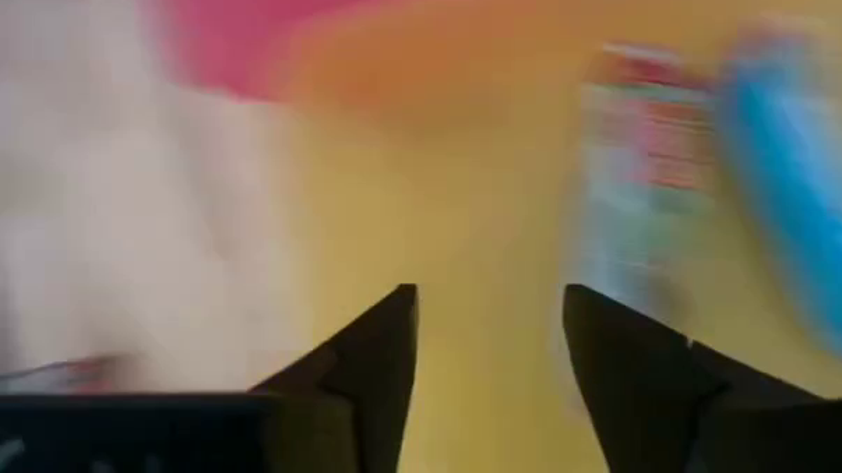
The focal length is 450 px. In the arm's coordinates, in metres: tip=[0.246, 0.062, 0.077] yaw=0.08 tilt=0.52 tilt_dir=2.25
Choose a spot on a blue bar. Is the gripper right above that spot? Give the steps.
Blue bar: at (799, 208)
Going straight down, the gripper lands at: (535, 281)
Gap right in the image ≈ 0.089 m
Gap up in the image ≈ 0.026 m
Image right, in the arm's axes = (cos(yaw), sin(yaw)) = (cos(0.08), sin(0.08)) = (0.997, 0.080)
Image up, in the arm's axes = (-sin(yaw), cos(yaw)) = (-0.080, 0.997)
Move = gap right * image right + gap up * image up = 0.089 * (0.997, 0.080) + 0.026 * (-0.080, 0.997) = (0.087, 0.033) m
Target = tip + move = (0.246, 0.062) + (0.087, 0.033) = (0.333, 0.095) m
Distance to move = sqrt(0.087^2 + 0.033^2) = 0.093 m
Lined up (within 0.02 m)? 0.093 >= 0.02, so no
